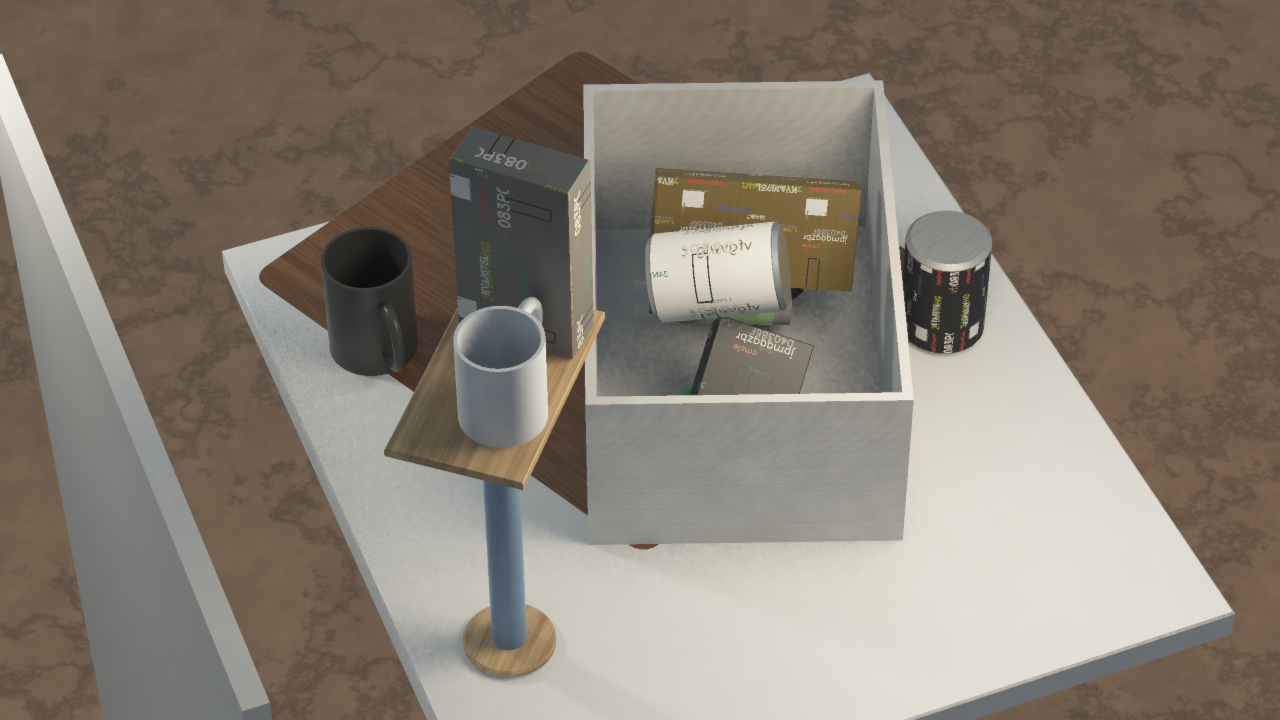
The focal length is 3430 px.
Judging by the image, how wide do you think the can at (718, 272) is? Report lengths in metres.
0.07 meters
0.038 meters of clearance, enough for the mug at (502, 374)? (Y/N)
N
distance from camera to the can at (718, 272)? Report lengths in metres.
2.80 meters
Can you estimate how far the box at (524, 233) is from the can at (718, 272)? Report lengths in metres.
0.35 meters
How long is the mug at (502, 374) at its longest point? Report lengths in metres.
0.10 meters
